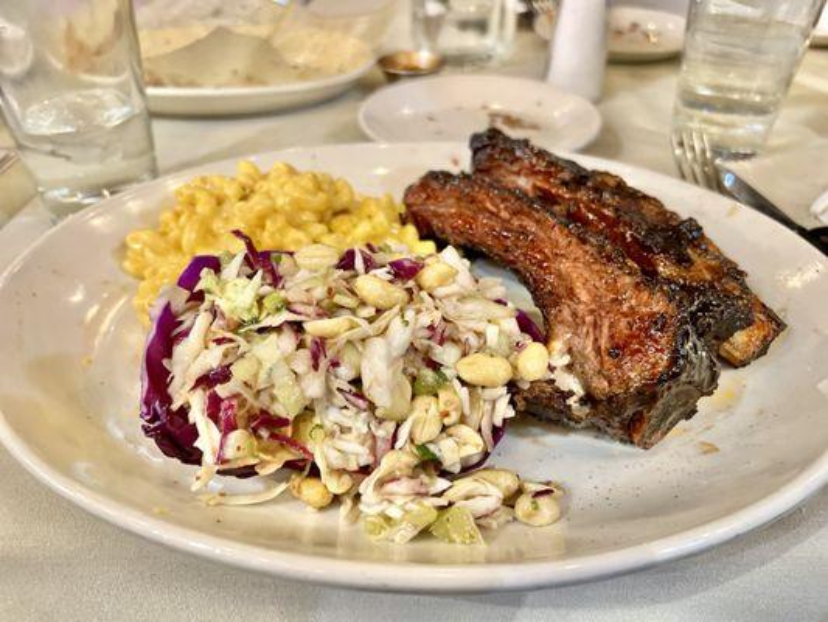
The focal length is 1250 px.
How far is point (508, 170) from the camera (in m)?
0.584
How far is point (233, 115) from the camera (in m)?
0.753
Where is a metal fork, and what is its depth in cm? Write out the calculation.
Location: (695, 159)
Endpoints: (678, 129), (718, 192)
Apparent size = √((718 - 678)² + (192 - 129)²) = 75 px
Real size ≈ 4.0 cm
Distance = focal length × real size / apparent size = 1250 × 4.0 / 75 = 66.7 cm
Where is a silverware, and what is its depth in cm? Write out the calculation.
Location: (768, 207)
Endpoints: (715, 165), (827, 246)
Apparent size = √((827 - 715)² + (246 - 165)²) = 138 px
Real size ≈ 6.7 cm
Distance = focal length × real size / apparent size = 1250 × 6.7 / 138 = 60.7 cm
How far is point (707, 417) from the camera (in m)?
0.488
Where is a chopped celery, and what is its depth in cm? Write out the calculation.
Location: (455, 527)
Endpoints: (434, 521), (482, 537)
Apparent size = √((482 - 434)² + (537 - 521)²) = 51 px
Real size ≈ 1.7 cm
Distance = focal length × real size / apparent size = 1250 × 1.7 / 51 = 41.7 cm
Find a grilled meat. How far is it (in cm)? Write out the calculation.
Location: (581, 310)
Endpoints: (429, 173), (690, 415)
Apparent size = √((690 - 429)² + (415 - 173)²) = 356 px
Real size ≈ 14.0 cm
Distance = focal length × real size / apparent size = 1250 × 14.0 / 356 = 49.2 cm
